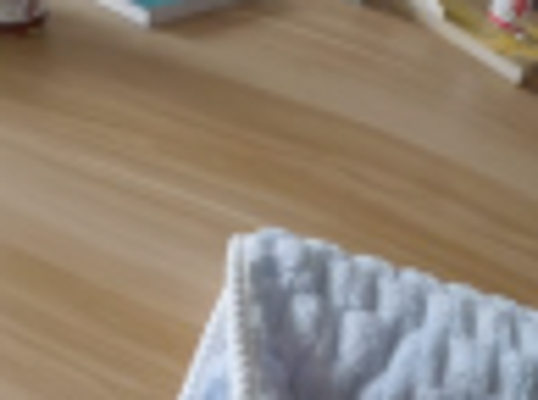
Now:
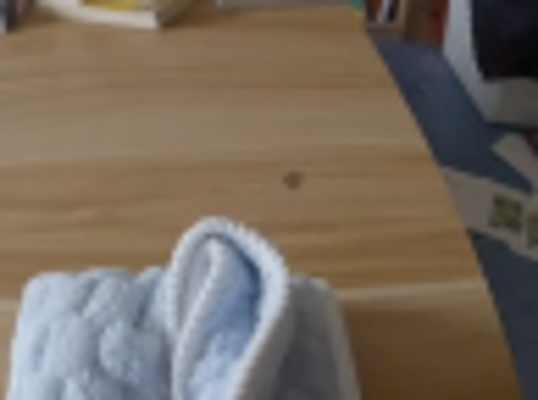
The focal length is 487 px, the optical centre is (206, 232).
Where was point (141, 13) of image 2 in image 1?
[502, 60]
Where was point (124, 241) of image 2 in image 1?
out of view
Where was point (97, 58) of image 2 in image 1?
[471, 81]
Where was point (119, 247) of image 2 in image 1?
out of view
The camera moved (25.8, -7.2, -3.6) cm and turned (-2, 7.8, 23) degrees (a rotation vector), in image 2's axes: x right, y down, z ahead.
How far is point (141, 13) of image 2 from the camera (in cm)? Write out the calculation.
Same point in image 1: (502, 60)
Lens distortion: too large to triangulate
Depth ≈ 53.6 cm
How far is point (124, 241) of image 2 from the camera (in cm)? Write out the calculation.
Same point in image 1: out of view, so can't triangulate
Depth ≈ 33.6 cm
